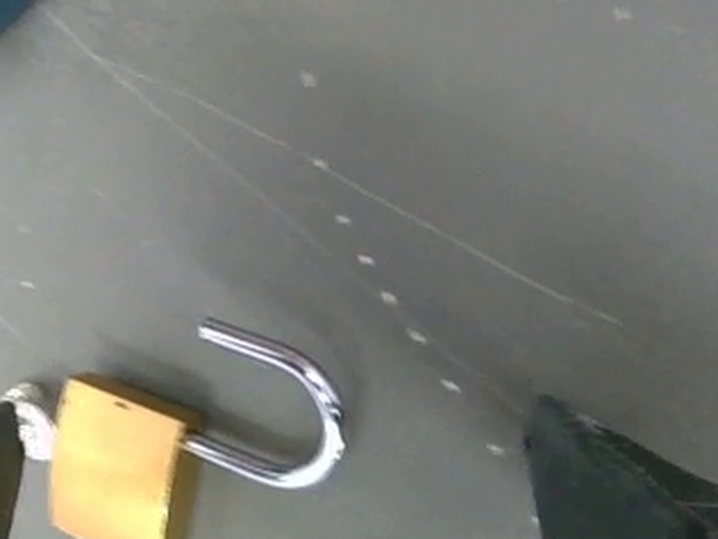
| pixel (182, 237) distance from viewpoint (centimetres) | 18.5 |
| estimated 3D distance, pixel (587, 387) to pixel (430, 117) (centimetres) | 5.4 |
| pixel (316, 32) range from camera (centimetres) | 16.8 |
